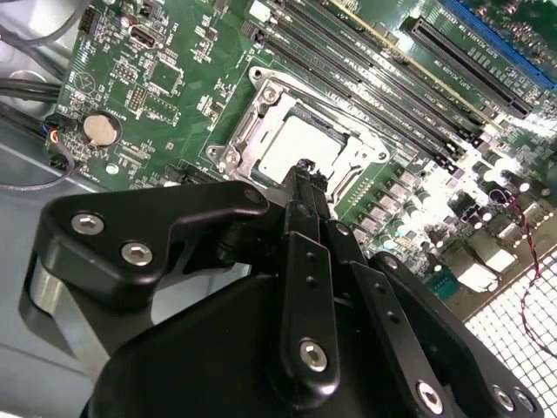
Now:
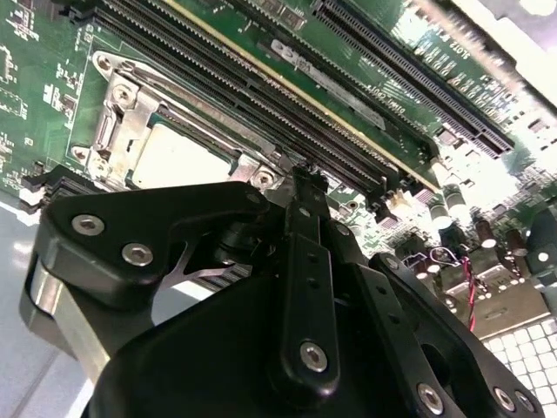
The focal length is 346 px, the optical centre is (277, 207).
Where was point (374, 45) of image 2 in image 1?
[449, 48]
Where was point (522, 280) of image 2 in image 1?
[551, 214]
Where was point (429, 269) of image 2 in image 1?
[484, 218]
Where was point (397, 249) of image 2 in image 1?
[456, 208]
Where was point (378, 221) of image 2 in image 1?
[452, 173]
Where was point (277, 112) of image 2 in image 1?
[377, 102]
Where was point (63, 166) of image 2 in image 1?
[192, 166]
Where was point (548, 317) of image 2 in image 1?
out of view
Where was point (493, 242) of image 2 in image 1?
[528, 186]
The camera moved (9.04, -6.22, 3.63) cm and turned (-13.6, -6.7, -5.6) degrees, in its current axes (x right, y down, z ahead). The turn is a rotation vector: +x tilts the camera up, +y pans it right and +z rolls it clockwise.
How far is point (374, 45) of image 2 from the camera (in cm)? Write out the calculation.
In image 1: (449, 48)
Lens distortion: small
Corrected for the turn = (449, 48) rotated by (13.6, 6.7, 5.6) degrees = (560, -59)
Shift in x = 560 - 374 = 186 px
Pixels from centre = 560 - 277 = 283 px
Depth = (focal length × move right - pixels from centre × move ahead) / shift = (346 × 9.04 - 283 × 3.63) / 186 = (3127.84 - 1027.29) / 186 = 2100.55 / 186 = 11.3 cm
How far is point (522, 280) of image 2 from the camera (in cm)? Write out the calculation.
In image 1: (551, 214)
Lens distortion: small
Corrected for the turn = (551, 214) rotated by (13.6, 6.7, 5.6) degrees = (631, 160)
Shift in y = 160 - 280 = -120 px
Pixels from centre = 160 - 207 = -47 px
Depth = (focal length × move down - pixels from centre × move ahead) / shift = (346 × (-6.22) - (-47) × 3.63) / (-120) = (-2152.12 - (-170.61)) / (-120) = -1981.51 / (-120) = 16.5 cm
